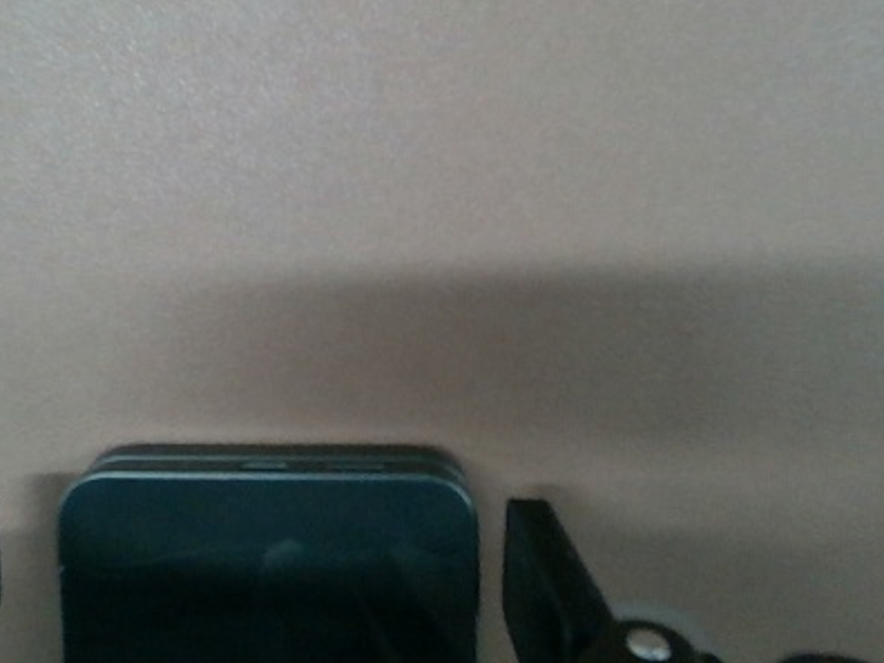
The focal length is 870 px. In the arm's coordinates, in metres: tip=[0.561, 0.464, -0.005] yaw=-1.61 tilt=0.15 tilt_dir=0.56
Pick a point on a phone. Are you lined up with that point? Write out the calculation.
Phone: at (266, 592)
Where the gripper would land: (259, 518)
Gap right in the picture ≈ 0.004 m
Gap up in the picture ≈ -0.005 m
Picture right, in the arm's axes = (cos(yaw), sin(yaw)) = (cos(-1.61), sin(-1.61)) = (-0.039, -0.999)
Picture up, in the arm's axes = (-sin(yaw), cos(yaw)) = (0.999, -0.039)
Move = gap right × picture right + gap up × picture up = 0.004 × (-0.039, -0.999) + (-0.005) × (0.999, -0.039) = (-0.005, -0.004) m
Target = tip + move = (0.561, 0.464) + (-0.005, -0.004) = (0.556, 0.460) m
Length of the move = √((-0.005)² + (-0.004)²) = 0.006 m
Lined up (within 0.02 m)? 0.006 < 0.02, so yes
